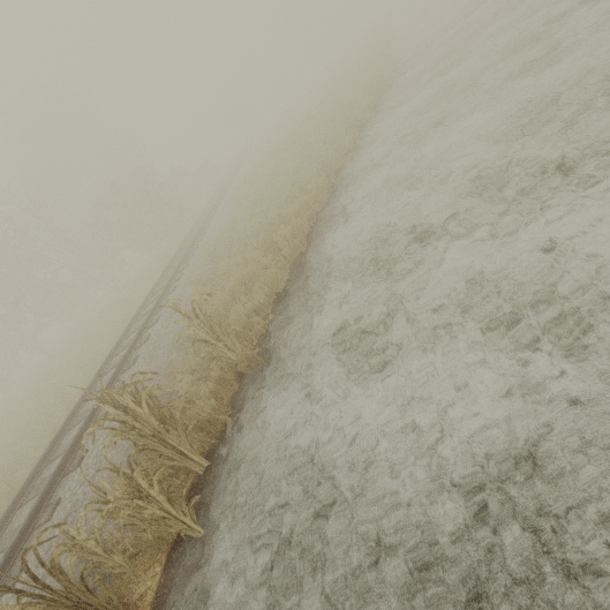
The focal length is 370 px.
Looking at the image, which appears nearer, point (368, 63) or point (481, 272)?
point (481, 272)

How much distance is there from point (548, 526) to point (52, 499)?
7.56 metres

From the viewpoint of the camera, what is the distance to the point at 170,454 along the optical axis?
4955 mm

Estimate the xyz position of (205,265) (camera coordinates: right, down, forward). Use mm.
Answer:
(-3503, -1341, 12920)

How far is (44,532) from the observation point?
11.3ft

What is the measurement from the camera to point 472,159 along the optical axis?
22.9 feet

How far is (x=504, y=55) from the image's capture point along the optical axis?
382 inches

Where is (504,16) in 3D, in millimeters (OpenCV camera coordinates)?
(6231, -9005, 12235)

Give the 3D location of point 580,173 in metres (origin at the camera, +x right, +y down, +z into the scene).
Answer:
(3.44, -1.63, 4.81)

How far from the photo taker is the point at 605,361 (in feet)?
10.0

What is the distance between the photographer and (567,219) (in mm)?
4411

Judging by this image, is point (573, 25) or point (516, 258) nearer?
point (516, 258)

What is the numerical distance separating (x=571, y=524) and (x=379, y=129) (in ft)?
41.0

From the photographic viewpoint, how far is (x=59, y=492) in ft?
20.8

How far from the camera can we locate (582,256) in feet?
12.8

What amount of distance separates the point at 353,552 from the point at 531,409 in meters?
1.97

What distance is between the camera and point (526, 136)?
6.30m

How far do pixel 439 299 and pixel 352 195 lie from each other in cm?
572

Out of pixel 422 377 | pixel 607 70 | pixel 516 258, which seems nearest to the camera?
pixel 422 377

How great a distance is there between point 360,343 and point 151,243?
26.5m

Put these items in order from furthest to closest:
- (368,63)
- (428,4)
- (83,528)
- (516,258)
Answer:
(428,4) > (368,63) > (83,528) > (516,258)

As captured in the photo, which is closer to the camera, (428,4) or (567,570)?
(567,570)
